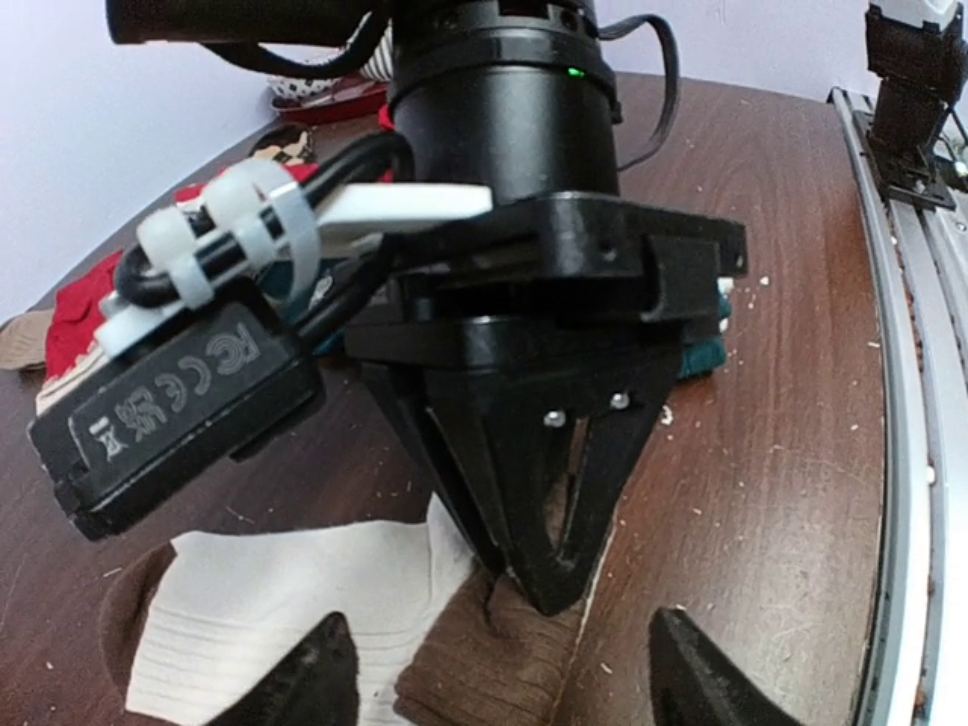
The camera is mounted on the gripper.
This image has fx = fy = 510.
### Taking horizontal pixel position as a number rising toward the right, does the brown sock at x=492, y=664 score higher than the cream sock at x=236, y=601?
yes

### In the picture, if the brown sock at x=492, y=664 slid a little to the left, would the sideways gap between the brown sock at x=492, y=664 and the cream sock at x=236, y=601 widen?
no

